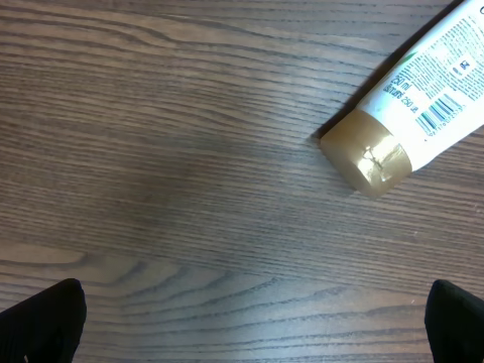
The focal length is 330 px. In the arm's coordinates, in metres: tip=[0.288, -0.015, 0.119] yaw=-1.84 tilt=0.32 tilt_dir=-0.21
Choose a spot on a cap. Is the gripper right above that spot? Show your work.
Cap: at (364, 151)
Spot straight below the gripper: (252, 206)
Gap right in the picture ≈ 0.058 m
Gap up in the picture ≈ 0.040 m
Picture right, in the arm's axes = (cos(yaw), sin(yaw)) = (cos(-1.84), sin(-1.84)) = (-0.266, -0.964)
Picture up, in the arm's axes = (-sin(yaw), cos(yaw)) = (0.964, -0.266)
Move = gap right × picture right + gap up × picture up = 0.058 × (-0.266, -0.964) + 0.040 × (0.964, -0.266) = (0.023, -0.067) m
Target = tip + move = (0.288, -0.015) + (0.023, -0.067) = (0.311, -0.082) m
Distance to move = √(0.023² + (-0.067)²) = 0.071 m
Lined up (within 0.02 m)? 0.071 ≥ 0.02, so no
